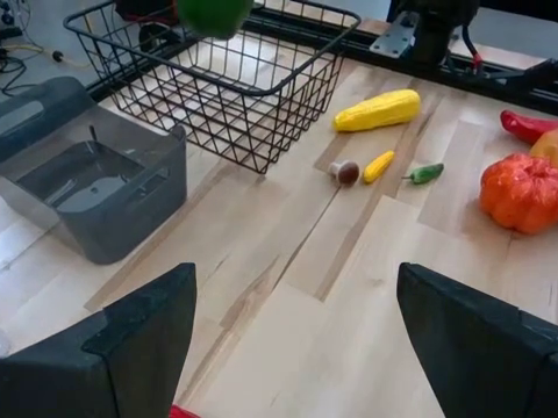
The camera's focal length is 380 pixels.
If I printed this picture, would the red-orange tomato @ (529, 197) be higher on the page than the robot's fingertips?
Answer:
yes
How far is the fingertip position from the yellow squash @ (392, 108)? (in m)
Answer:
0.43m
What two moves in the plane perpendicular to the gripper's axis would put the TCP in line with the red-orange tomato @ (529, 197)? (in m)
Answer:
right 0.24m, down 0.05m
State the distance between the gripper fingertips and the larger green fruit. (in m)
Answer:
0.33m
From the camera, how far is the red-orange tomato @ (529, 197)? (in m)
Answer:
0.35m
